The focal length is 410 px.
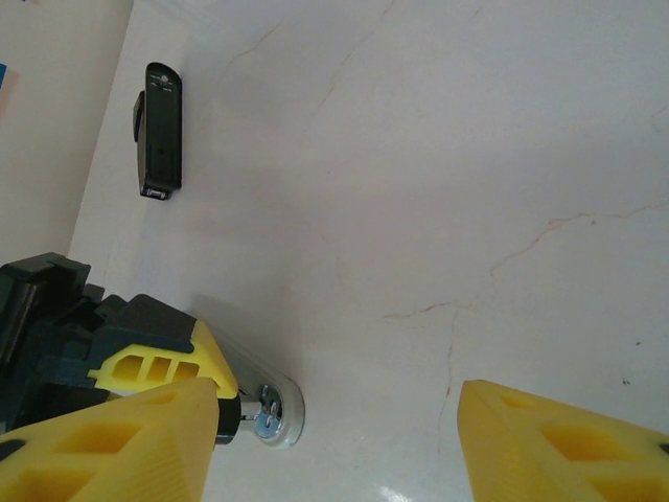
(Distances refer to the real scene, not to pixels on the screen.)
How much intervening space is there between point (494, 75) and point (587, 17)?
37 mm

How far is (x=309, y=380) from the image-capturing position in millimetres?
217

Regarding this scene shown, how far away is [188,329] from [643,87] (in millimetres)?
201

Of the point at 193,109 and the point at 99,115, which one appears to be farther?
the point at 99,115

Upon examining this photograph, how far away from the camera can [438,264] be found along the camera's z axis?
178mm

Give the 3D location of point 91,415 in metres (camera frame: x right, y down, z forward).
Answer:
(-0.042, 0.029, 0.072)

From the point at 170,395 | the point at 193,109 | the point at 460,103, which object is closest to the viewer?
the point at 170,395

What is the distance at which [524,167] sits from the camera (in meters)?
0.160

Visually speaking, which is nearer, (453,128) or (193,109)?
(453,128)

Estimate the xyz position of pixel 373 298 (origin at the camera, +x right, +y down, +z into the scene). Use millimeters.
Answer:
(20, 23, 199)

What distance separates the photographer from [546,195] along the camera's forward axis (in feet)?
0.499

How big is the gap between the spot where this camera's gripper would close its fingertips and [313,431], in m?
0.129

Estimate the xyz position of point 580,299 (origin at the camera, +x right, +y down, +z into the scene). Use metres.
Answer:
(0.084, 0.016, 0.137)

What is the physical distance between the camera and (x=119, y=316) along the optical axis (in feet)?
0.559

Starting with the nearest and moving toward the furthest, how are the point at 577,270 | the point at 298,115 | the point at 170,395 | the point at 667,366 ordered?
the point at 170,395 < the point at 667,366 < the point at 577,270 < the point at 298,115

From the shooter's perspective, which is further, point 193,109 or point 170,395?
point 193,109

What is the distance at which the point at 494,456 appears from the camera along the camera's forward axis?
0.074 m

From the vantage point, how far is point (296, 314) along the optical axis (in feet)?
0.772

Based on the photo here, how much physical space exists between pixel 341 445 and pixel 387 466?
27mm

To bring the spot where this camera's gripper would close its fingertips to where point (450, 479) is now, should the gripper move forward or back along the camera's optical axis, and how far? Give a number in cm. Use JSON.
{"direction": "forward", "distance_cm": 6.1}

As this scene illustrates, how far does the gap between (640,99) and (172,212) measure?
1.167ft

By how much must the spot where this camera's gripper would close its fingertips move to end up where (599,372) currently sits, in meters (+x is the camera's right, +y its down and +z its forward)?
(0.084, 0.005, 0.035)

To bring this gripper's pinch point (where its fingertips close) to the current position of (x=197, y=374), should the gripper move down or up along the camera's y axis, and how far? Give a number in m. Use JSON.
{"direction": "down", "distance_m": 0.023}

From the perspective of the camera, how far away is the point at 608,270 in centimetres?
13.3

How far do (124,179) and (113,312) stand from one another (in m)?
0.380

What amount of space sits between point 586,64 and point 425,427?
6.02 inches

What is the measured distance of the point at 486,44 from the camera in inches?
7.22
